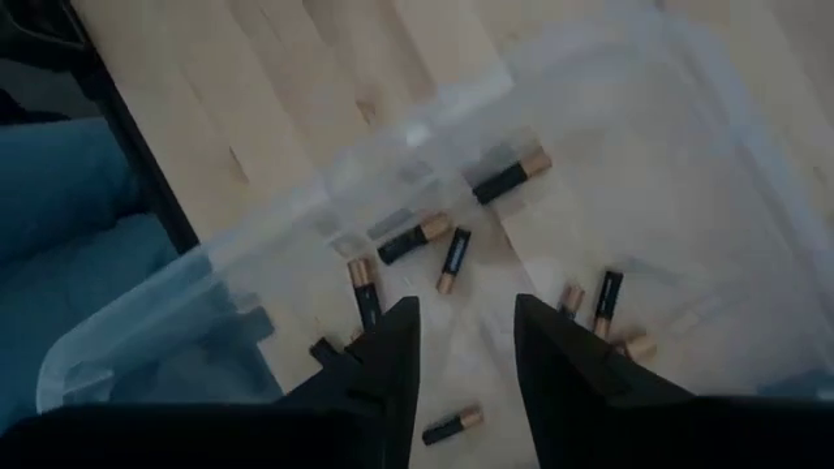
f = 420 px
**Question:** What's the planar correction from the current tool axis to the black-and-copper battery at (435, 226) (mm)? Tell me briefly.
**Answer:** You'd move 1 mm left and 30 mm down.

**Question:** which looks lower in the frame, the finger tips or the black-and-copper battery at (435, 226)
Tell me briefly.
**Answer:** The finger tips are lower in the frame.

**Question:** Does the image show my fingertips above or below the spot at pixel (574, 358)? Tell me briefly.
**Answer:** In the image, the fingertips are above the spot at pixel (574, 358).

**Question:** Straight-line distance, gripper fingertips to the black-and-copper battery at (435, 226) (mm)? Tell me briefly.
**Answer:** The fingertips are 153 mm from the black-and-copper battery at (435, 226).

